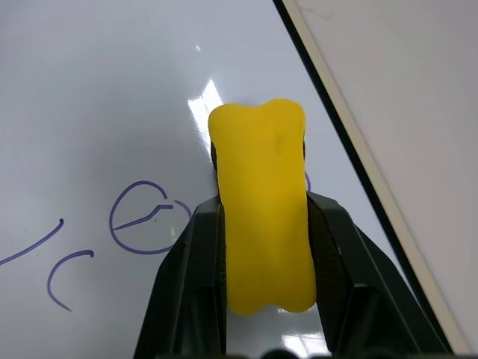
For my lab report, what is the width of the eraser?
1.0 in
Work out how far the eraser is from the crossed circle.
2.3 in
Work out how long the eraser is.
2.4 in
